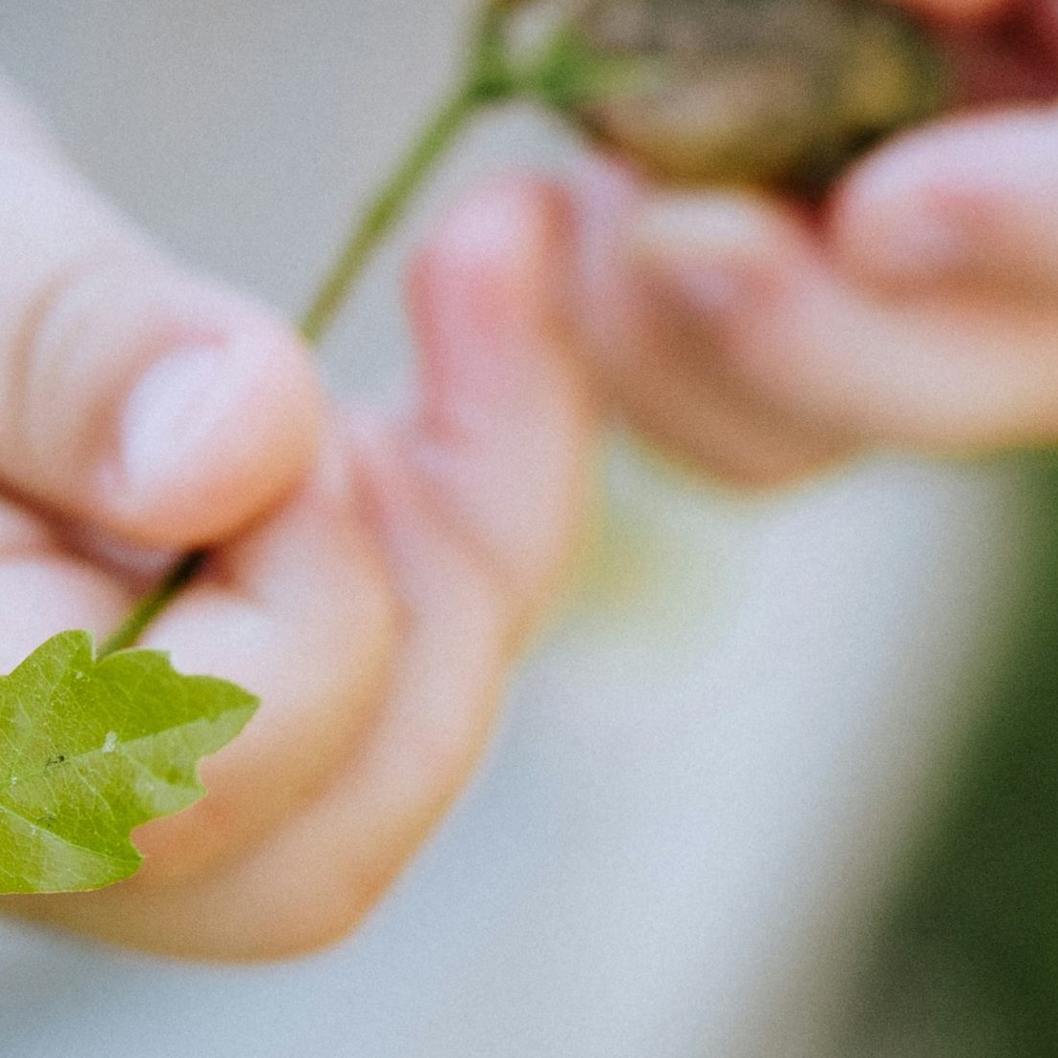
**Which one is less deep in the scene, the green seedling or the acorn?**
green seedling

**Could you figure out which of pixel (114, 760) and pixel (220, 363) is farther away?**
pixel (220, 363)

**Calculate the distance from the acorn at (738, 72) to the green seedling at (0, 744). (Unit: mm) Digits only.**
115

